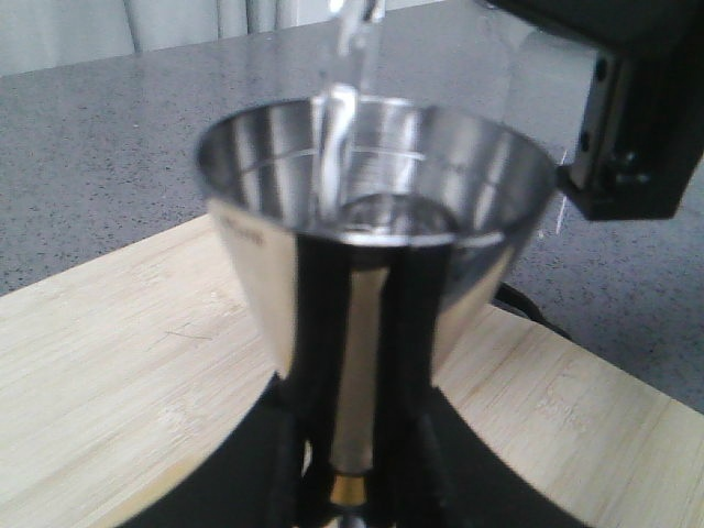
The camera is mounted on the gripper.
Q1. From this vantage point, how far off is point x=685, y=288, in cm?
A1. 32.9 centimeters.

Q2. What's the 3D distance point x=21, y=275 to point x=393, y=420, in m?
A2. 0.269 meters.

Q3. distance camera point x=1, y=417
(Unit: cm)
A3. 19.4 centimeters.

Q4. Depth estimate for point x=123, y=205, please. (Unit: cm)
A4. 34.4 centimeters.

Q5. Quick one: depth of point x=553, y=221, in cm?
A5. 37.8 centimeters.

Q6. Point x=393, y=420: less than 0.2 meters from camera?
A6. Yes.

